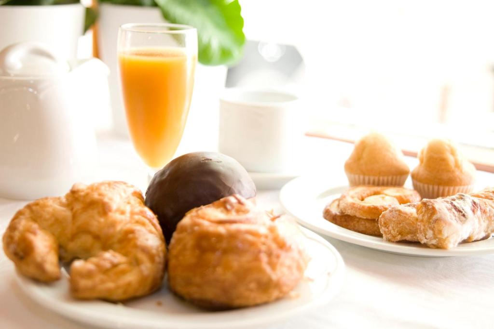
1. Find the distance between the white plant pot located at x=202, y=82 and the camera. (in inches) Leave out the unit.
37.0
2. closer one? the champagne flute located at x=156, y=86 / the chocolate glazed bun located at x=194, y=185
chocolate glazed bun
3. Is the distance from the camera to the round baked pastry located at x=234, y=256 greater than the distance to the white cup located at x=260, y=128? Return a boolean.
false
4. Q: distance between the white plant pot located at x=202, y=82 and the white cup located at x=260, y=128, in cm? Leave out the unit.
18.7
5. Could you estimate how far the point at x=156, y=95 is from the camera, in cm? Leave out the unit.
76.9
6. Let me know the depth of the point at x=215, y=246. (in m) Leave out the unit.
0.518
